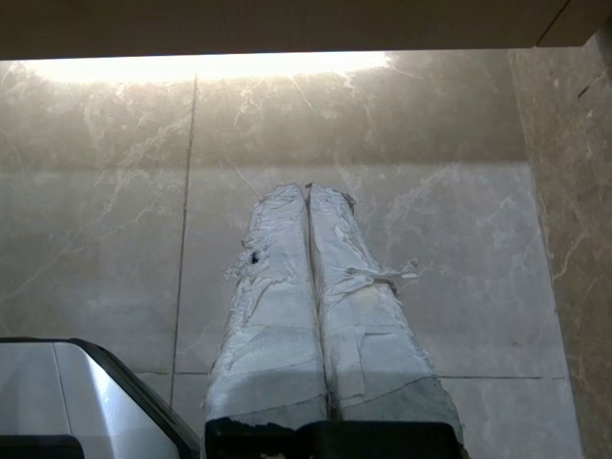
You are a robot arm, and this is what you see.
Q1. i need the depth for the spot at [73, 437]
Tell me briefly.
A1. I'd say 388 mm.

Q2. How far does the camera sit from the spot at [42, 385]? Tell me briefly.
A2. I'd say 401 mm.

Q3. How far would I have to move to get from the spot at [311, 3] to the spot at [138, 197] in a straight line? Tell me briefly.
A3. Best guess: 368 mm.

Q4. What distance is the spot at [311, 3] from the camera at? Tell me briefly.
A4. Roughly 500 mm from the viewpoint.

